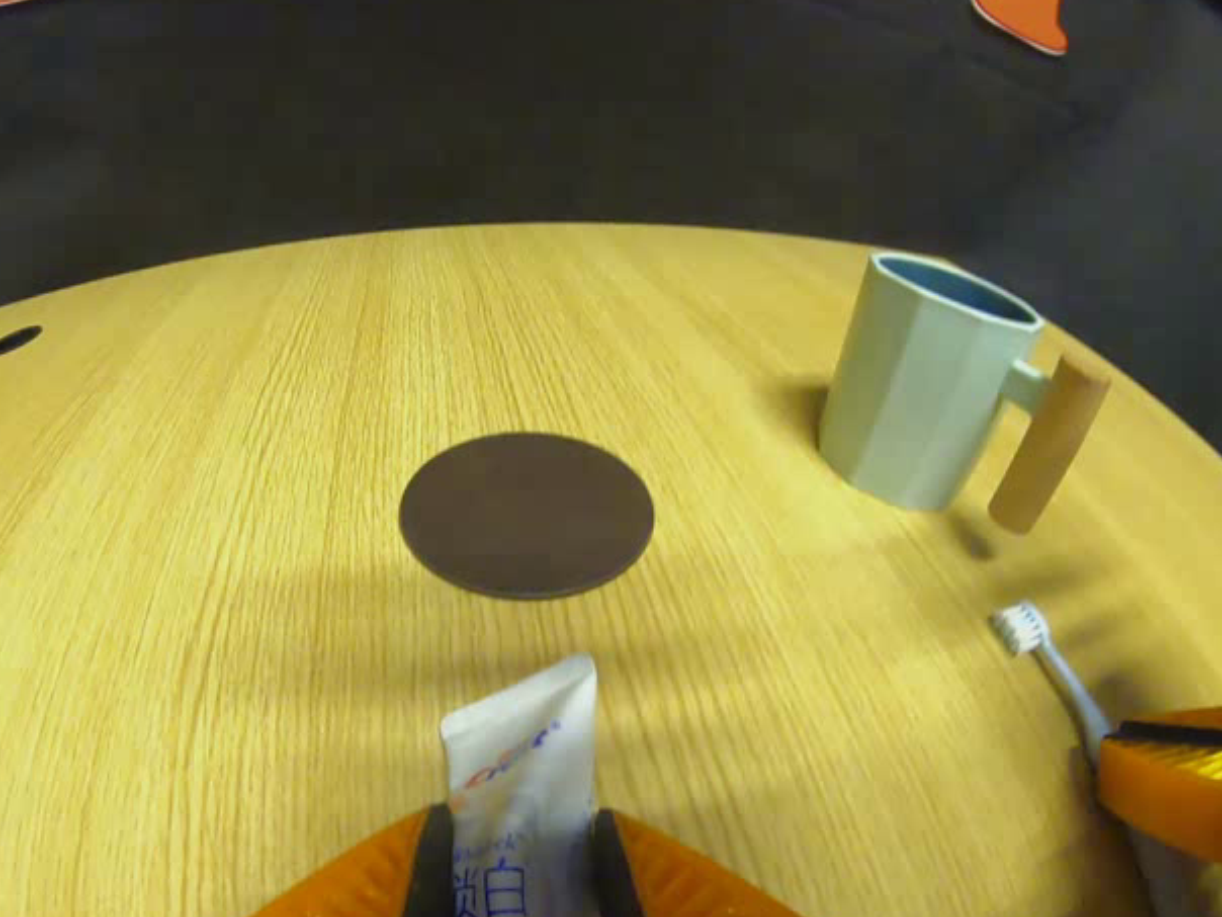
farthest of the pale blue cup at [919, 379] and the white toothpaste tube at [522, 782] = pale blue cup
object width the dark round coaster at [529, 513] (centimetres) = 9.5
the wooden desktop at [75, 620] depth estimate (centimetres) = 19.9
